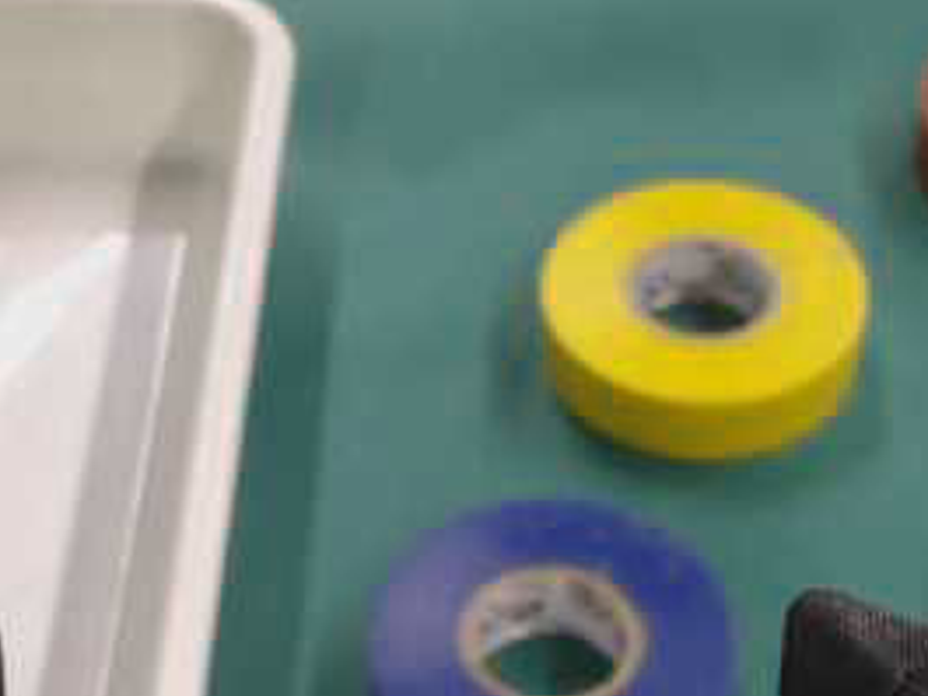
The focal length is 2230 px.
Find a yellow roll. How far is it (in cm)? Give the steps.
Location: (705, 302)
Edge pixels: (544, 320), (863, 320)
Apparent size = 863 − 544 = 319 px
Actual size ≈ 7.2 cm
Depth = focal length × actual size ÷ apparent size = 2230 × 7.2 ÷ 319 = 50.3 cm
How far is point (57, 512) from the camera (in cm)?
50.1
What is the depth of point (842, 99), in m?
0.584
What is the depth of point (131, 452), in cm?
51.2
